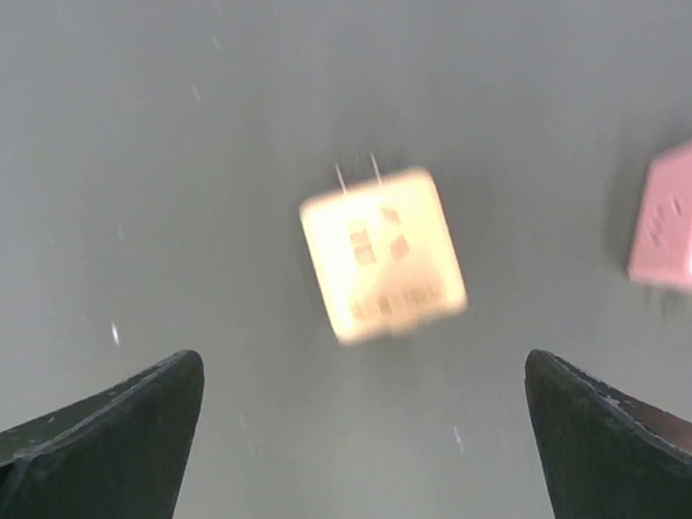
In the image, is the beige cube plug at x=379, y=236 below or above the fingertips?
Above
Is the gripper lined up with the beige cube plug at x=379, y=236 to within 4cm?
Yes
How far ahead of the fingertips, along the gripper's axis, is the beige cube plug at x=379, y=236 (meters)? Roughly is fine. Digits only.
0.07
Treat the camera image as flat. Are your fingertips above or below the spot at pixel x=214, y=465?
Above
